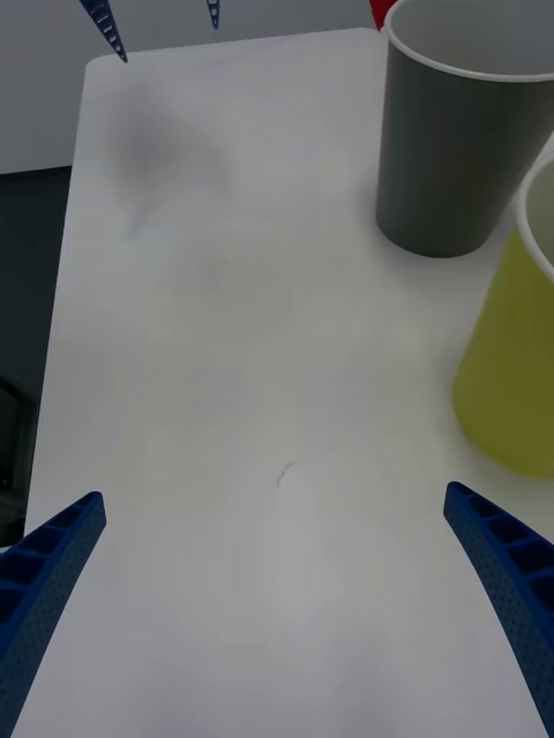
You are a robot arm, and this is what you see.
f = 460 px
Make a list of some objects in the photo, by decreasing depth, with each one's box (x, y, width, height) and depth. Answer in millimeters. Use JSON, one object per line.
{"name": "gray paper cup", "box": [376, 0, 178, 257], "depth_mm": 402}
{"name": "yellow paper cup", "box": [454, 156, 100, 321], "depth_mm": 355}

